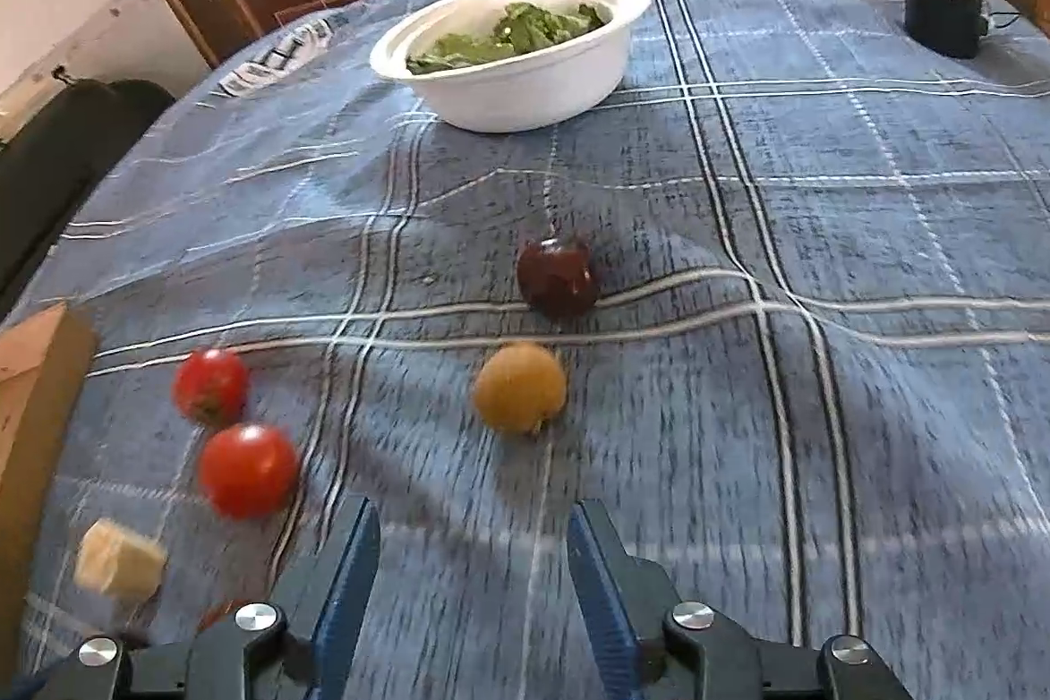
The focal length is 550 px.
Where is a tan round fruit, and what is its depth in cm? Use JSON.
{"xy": [517, 389], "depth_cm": 15.5}
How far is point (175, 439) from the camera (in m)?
0.22
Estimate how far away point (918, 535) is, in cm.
10.1
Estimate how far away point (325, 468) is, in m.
0.18
